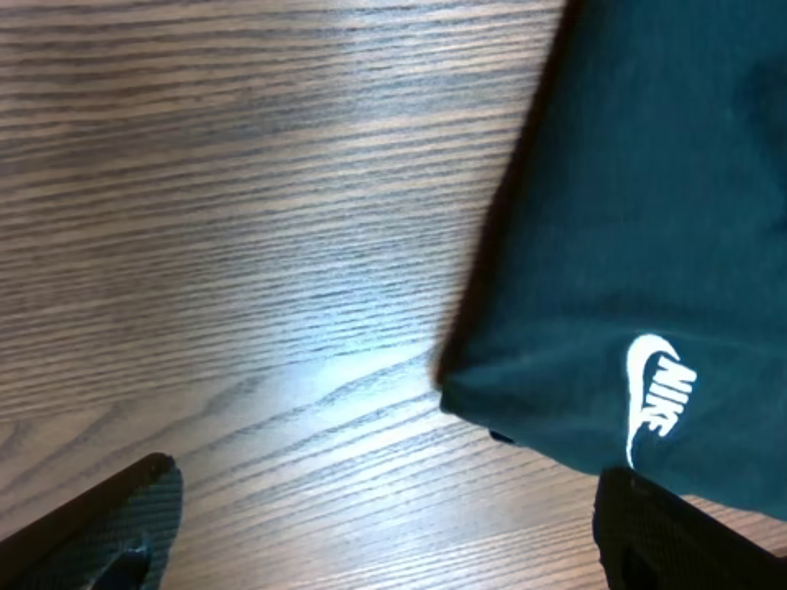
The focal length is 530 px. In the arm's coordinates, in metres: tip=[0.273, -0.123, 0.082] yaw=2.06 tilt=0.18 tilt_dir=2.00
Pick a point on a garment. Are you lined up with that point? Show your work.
Garment: at (687, 351)
Going straight down, the gripper lands at: (340, 272)
Offset right in the image ≈ 0.117 m
Offset up in the image ≈ -0.026 m
Image right, in the arm's axes = (cos(yaw), sin(yaw)) = (cos(2.06), sin(2.06)) = (-0.470, 0.883)
Image up, in the arm's axes = (-sin(yaw), cos(yaw)) = (-0.883, -0.470)
Move = offset right × image right + offset up × image up = 0.117 × (-0.470, 0.883) + (-0.026) × (-0.883, -0.470) = (-0.032, 0.116) m
Goal = tip + move = (0.273, -0.123) + (-0.032, 0.116) = (0.241, -0.007) m
Length of the move = √((-0.032)² + 0.116²) = 0.120 m
Lined up (within 0.02 m)? 0.120 ≥ 0.02, so no
